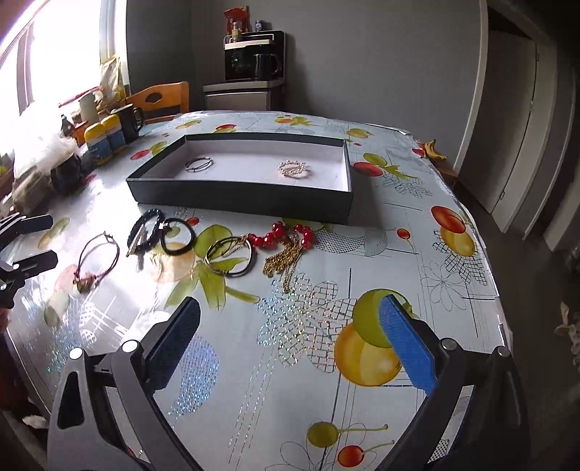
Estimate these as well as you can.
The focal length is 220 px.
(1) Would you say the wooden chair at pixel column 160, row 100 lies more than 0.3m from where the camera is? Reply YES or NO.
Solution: YES.
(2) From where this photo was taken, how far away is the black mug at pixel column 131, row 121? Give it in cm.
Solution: 48.1cm.
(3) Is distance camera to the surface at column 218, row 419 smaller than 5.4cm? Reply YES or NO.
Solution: NO.
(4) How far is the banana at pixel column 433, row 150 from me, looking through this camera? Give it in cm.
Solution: 98.1cm.
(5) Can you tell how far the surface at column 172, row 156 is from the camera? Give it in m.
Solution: 0.337m.
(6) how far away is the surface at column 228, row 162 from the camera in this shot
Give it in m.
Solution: 0.343m.
